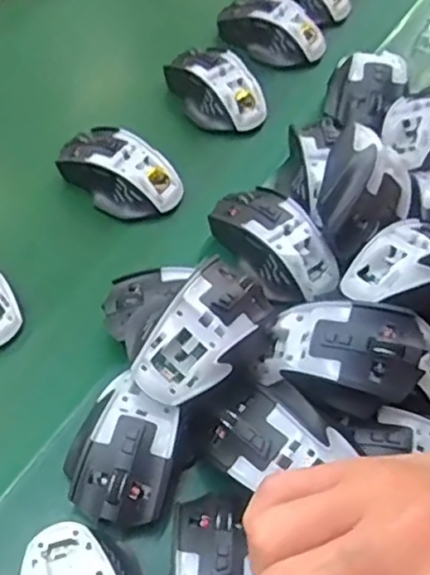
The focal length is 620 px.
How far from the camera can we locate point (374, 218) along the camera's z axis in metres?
0.507

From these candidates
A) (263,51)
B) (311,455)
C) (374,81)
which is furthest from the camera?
(263,51)

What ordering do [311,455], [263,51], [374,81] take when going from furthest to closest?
1. [263,51]
2. [374,81]
3. [311,455]

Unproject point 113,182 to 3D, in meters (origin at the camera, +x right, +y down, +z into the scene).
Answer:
(-0.088, -0.085, 0.549)

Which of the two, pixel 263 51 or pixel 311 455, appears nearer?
pixel 311 455

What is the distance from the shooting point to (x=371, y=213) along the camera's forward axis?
1.660 feet

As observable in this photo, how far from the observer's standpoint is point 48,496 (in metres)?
0.384

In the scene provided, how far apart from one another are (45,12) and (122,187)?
1.728 ft

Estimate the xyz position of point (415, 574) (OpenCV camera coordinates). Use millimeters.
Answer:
(60, 86, 180)

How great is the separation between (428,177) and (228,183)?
203 mm

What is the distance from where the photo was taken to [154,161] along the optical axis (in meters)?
0.571

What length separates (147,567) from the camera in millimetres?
363

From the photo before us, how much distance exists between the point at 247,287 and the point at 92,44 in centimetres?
72.2

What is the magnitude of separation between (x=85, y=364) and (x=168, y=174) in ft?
0.660

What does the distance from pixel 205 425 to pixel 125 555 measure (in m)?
0.102

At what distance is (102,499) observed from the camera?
1.187ft

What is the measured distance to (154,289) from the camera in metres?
0.450

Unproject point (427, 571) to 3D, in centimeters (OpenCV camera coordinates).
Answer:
(6.3, 8.4, 18.0)

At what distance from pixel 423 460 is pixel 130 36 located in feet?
3.096

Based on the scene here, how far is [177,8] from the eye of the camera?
1053 millimetres

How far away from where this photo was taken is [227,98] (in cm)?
63.3
